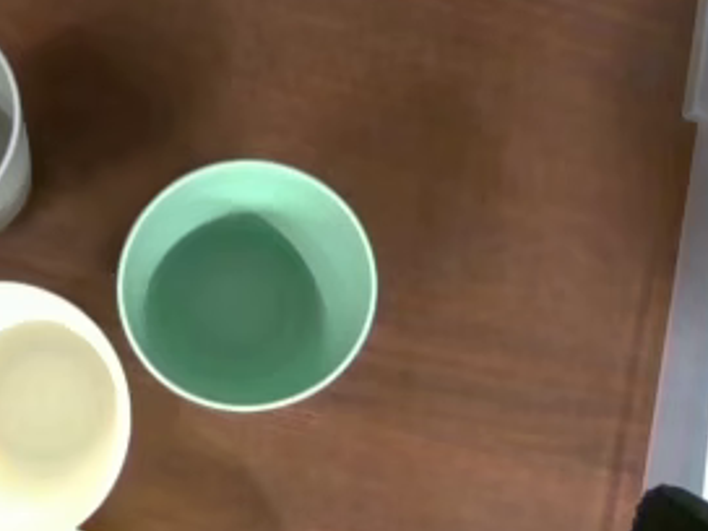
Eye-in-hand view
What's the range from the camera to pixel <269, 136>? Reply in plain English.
From where the picture was taken, pixel <269, 136> is about 34.7 cm away.
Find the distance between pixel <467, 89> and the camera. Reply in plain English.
The camera depth at pixel <467, 89> is 36.6 cm.
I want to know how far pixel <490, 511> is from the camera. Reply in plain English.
From the look of it, pixel <490, 511> is 34.5 cm from the camera.
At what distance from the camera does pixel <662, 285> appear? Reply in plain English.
From the viewpoint of this photo, pixel <662, 285> is 37.0 cm away.
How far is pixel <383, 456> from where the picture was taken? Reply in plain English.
The camera is separated from pixel <383, 456> by 34.0 cm.
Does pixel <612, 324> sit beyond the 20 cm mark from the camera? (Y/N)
Y.
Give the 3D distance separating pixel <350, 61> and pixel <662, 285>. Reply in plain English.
Measured point to point, pixel <350, 61> and pixel <662, 285> are 15.9 cm apart.
